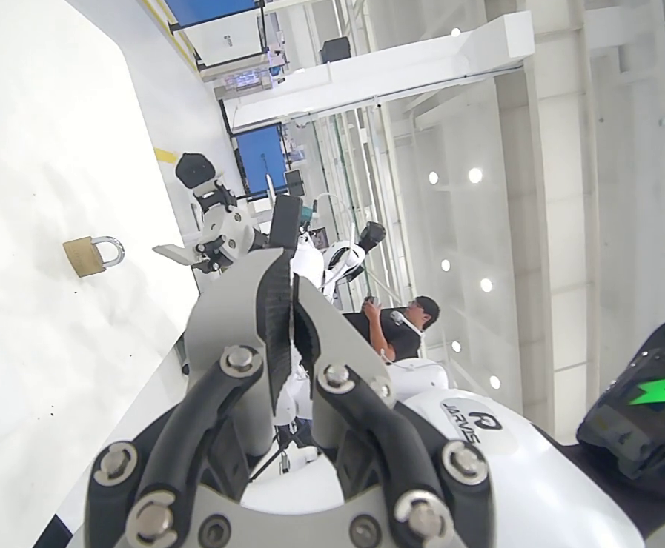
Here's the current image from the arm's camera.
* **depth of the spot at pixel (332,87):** 414.0 cm
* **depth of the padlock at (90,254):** 39.1 cm
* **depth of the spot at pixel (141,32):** 285.4 cm
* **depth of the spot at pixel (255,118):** 438.7 cm
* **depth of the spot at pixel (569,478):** 33.7 cm
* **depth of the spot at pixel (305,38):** 517.7 cm
